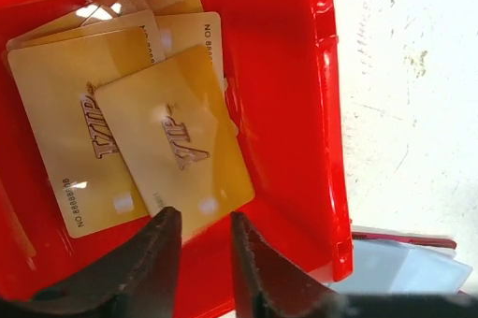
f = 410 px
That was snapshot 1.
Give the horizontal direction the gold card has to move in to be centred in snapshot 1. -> Right.
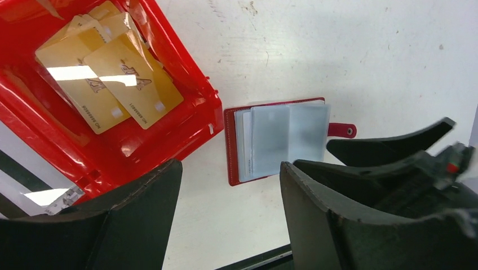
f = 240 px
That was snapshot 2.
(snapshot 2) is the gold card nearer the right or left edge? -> Left.
